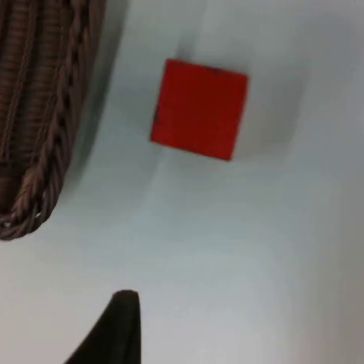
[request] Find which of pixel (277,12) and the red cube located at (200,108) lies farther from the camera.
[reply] pixel (277,12)
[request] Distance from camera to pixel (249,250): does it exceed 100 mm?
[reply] yes
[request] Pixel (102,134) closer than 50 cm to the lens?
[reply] yes
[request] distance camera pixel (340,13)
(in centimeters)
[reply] 30.0 cm
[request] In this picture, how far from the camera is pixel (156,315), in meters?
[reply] 0.314 m
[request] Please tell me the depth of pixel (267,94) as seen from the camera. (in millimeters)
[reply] 305 mm
